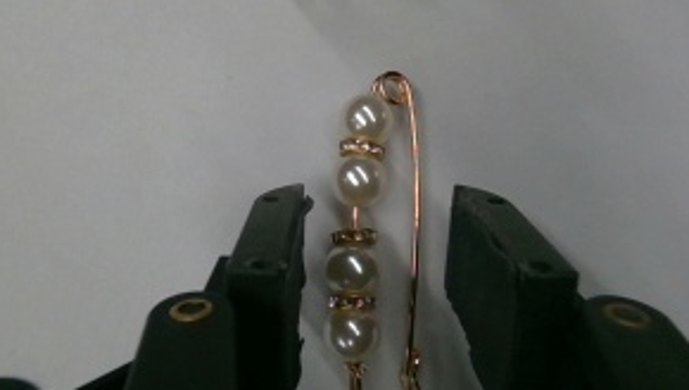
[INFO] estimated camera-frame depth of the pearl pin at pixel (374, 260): 11 centimeters
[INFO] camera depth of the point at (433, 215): 11 centimeters
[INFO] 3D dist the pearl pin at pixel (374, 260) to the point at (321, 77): 4 centimeters
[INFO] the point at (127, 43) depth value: 12 centimeters
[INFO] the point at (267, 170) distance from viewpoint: 12 centimeters
